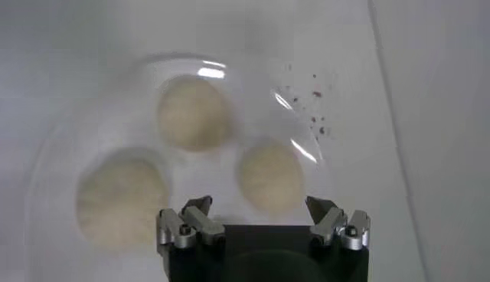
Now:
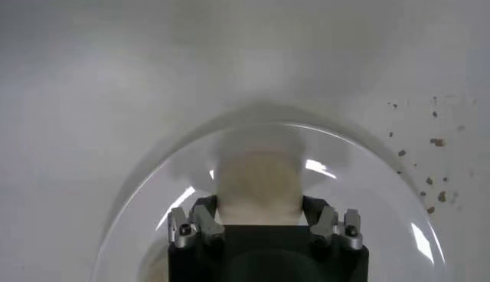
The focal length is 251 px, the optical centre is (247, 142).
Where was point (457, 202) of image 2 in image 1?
[331, 135]
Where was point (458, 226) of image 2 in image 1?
[332, 151]
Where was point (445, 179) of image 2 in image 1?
[322, 119]
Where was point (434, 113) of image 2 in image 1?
[315, 74]
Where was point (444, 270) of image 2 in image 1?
[324, 179]
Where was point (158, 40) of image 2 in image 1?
out of view
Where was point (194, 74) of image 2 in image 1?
[133, 20]
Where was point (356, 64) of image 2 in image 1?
[262, 33]
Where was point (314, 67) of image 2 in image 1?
[232, 30]
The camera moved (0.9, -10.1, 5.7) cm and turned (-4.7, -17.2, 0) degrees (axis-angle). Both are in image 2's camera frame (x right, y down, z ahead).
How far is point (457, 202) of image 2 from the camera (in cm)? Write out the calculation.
Same point in image 1: (331, 135)
Lens distortion: small
Without the rotation = (331, 135) rotated by (4.7, 17.2, 0) degrees = (428, 111)
Disparity in y = 111 − 202 = -91 px
Pixels from centre = 111 − 142 = -31 px
Depth = (focal length × move down − pixels from centre × move ahead) ÷ disparity = (251 × (-10.1) − (-31) × 5.7) ÷ (-91) = (-2535.1 − (-176.7)) ÷ (-91) = -2358.4 ÷ (-91) = 25.9 cm
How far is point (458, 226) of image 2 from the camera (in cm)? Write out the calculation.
Same point in image 1: (332, 151)
Lens distortion: small
Without the rotation = (332, 151) rotated by (4.7, 17.2, 0) degrees = (429, 130)
Disparity in y = 130 − 226 = -96 px
Pixels from centre = 130 − 142 = -12 px
Depth = (focal length × move down − pixels from centre × move ahead) ÷ disparity = (251 × (-10.1) − (-12) × 5.7) ÷ (-96) = (-2535.1 − (-68.4)) ÷ (-96) = -2466.7 ÷ (-96) = 25.7 cm
